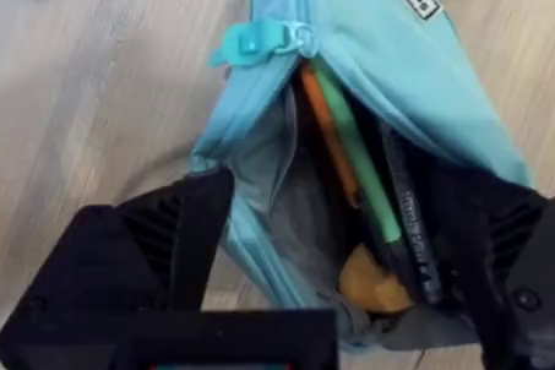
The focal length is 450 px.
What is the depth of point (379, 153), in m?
0.21
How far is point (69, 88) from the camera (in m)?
0.25
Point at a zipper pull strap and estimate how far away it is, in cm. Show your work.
Position in the image: (256, 39)
Endpoints: (219, 48), (313, 34)
Size in pixels = √((313 − 219)² + (48 − 34)²) = 95 px
Actual size ≈ 4.0 cm
Distance = focal length × actual size ÷ size in pixels = 450 × 4.0 ÷ 95 = 18.9 cm
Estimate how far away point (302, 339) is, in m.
0.10
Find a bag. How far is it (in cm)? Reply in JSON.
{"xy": [349, 12], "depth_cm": 18.7}
